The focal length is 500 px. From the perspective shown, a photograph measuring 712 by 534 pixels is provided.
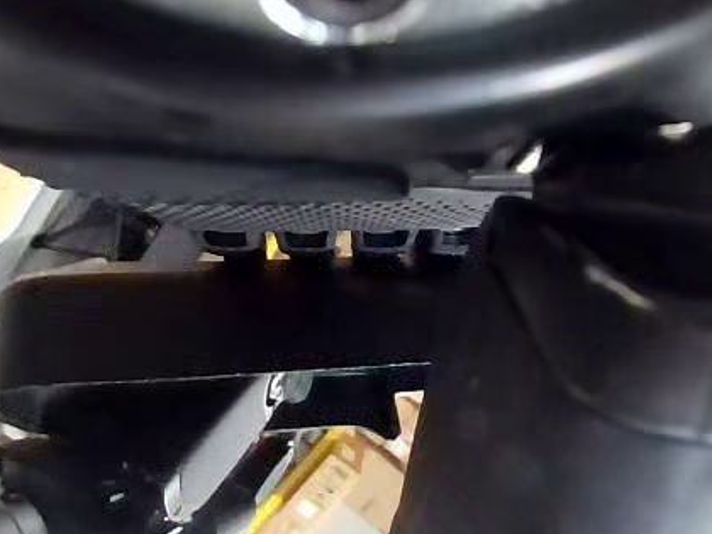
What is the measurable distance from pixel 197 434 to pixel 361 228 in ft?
0.39

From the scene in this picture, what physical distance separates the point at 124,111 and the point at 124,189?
1.6cm

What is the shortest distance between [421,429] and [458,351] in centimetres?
1.5

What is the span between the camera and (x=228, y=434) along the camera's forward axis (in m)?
0.19

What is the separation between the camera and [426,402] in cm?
7.2

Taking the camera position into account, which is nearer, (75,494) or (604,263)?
(604,263)

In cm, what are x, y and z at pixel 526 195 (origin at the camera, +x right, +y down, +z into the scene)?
(2.2, -0.9, 6.8)

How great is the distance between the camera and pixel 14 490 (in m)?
0.14

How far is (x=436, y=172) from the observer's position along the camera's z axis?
60 millimetres

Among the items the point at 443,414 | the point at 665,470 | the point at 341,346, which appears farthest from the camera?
the point at 341,346

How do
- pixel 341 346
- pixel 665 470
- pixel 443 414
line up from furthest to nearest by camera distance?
1. pixel 341 346
2. pixel 443 414
3. pixel 665 470

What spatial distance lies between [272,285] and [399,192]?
64 mm

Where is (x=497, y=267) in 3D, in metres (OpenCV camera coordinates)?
(0.017, 0.000, 0.060)

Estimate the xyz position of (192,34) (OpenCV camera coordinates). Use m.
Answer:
(-0.014, -0.020, 0.046)

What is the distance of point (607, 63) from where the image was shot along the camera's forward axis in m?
0.05

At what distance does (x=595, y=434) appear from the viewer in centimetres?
4.8

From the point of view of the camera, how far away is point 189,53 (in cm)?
4.7

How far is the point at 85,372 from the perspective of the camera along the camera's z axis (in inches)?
4.45

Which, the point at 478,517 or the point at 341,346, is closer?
the point at 478,517

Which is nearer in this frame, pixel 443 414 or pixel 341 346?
pixel 443 414

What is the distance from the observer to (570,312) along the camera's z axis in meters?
0.05

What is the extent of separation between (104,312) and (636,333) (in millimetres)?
111

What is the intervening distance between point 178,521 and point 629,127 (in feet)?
0.61
